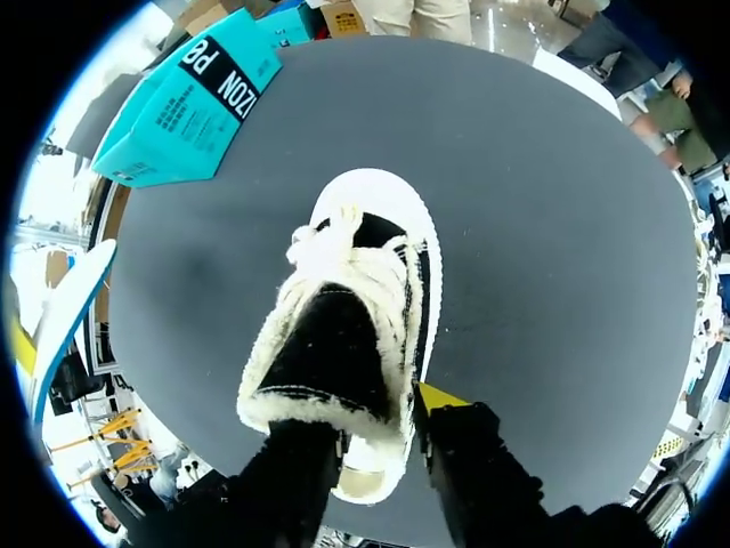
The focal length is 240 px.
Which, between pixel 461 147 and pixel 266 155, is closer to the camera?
pixel 461 147

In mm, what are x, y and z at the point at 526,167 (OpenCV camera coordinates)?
(145, -121, 182)

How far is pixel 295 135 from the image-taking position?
0.697ft

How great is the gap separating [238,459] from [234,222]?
291 millimetres

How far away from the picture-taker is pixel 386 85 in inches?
7.98

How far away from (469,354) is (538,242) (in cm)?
11.9

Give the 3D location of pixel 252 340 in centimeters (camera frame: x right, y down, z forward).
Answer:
(-12.5, 5.0, 20.9)

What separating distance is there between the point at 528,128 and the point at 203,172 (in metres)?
0.382

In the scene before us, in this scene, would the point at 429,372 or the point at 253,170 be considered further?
the point at 253,170

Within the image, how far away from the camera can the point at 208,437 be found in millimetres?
217

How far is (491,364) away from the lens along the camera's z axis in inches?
7.15

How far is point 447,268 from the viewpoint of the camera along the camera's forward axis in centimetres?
18.9

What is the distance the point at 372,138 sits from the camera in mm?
201

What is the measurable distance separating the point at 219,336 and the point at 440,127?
317mm

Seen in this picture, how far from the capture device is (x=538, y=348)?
0.176 m

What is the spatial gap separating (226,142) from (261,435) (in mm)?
355

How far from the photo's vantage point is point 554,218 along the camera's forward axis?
0.177m

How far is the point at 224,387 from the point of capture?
0.699 ft

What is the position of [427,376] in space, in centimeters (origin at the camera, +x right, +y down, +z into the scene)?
(3.9, 7.1, 18.8)

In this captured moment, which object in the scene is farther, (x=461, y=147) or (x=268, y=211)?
(x=268, y=211)

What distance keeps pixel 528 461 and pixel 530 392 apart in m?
0.092
